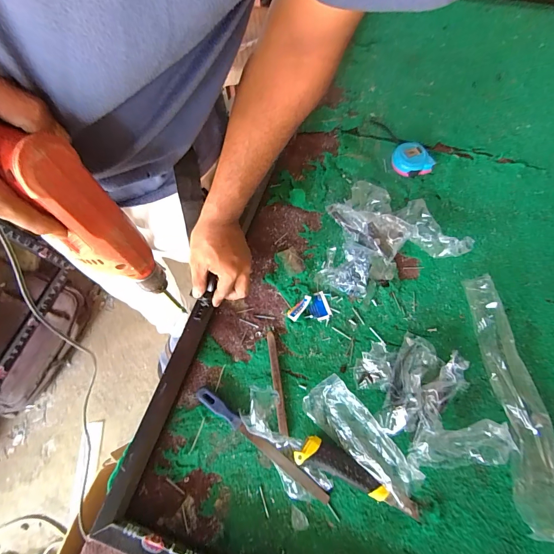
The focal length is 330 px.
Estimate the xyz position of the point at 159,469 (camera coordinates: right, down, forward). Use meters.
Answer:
(-0.167, 0.275, 0.457)

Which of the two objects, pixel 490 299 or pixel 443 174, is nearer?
pixel 490 299

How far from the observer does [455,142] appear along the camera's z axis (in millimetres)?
671

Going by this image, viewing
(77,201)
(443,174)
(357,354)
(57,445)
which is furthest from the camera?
(57,445)

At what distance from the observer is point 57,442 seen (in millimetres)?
1084

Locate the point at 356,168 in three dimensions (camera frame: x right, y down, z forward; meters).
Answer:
(0.159, -0.214, 0.651)

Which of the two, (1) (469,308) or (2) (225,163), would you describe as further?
(1) (469,308)

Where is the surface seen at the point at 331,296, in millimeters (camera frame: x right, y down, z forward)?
(93, 34, 553)

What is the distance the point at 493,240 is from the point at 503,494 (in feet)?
1.31

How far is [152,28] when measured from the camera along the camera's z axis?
19.7 cm

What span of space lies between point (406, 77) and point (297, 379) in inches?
29.04

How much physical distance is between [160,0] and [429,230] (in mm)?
508

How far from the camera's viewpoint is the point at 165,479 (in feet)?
1.50

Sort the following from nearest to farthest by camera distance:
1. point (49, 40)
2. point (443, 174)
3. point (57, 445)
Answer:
point (49, 40), point (443, 174), point (57, 445)

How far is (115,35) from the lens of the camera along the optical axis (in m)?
0.19

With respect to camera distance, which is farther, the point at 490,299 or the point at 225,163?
the point at 490,299

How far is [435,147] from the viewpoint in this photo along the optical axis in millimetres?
674

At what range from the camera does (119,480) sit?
0.42 m

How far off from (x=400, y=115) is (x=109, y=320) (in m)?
1.19

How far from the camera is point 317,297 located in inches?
21.81

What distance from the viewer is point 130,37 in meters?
0.20

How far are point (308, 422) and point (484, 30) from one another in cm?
101.0

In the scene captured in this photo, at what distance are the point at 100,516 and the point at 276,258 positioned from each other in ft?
1.44
